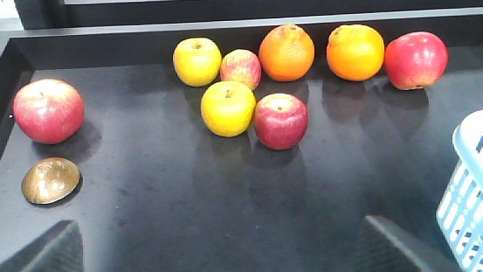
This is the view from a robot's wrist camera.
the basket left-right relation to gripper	Right.
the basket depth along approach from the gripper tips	277 mm.
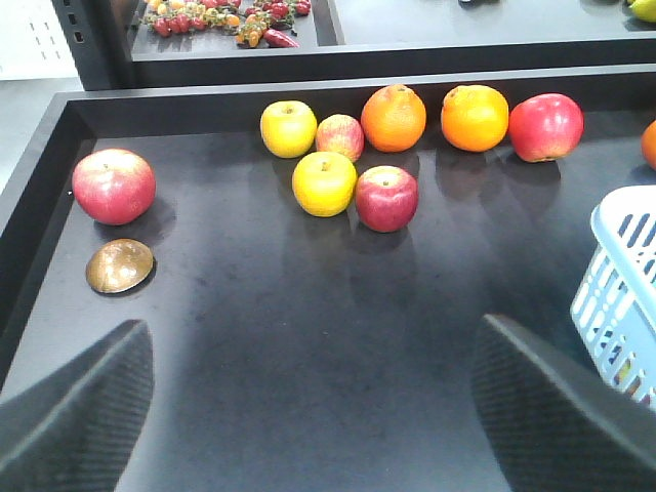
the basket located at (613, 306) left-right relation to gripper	Right.
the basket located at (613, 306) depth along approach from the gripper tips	275 mm.
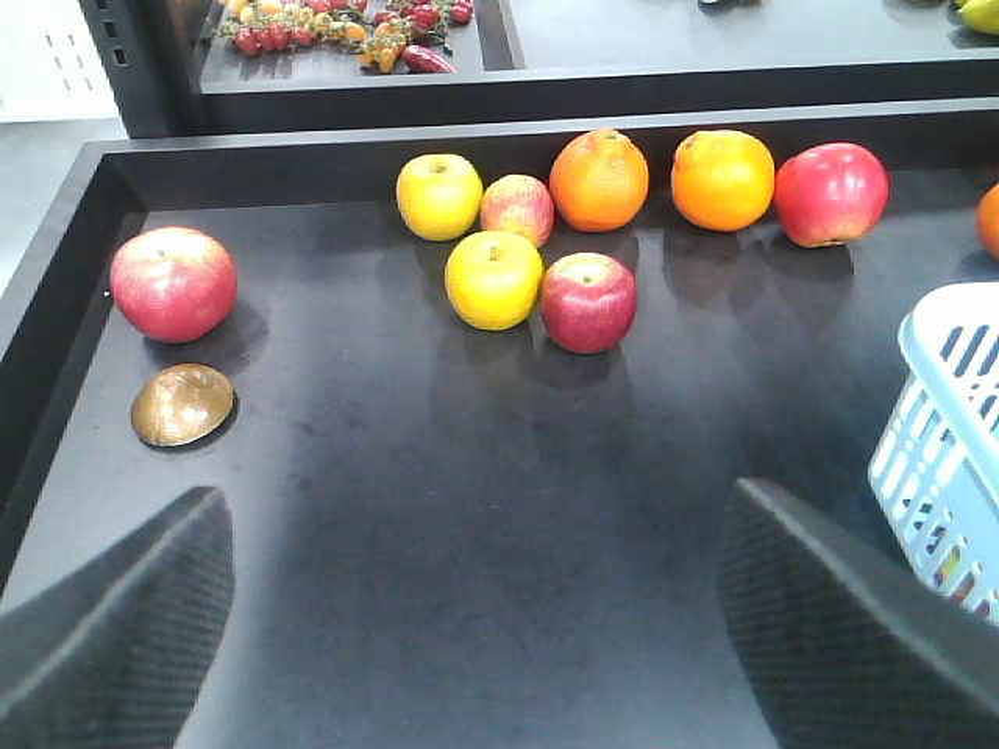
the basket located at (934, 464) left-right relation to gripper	Right.
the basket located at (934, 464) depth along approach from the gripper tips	276 mm.
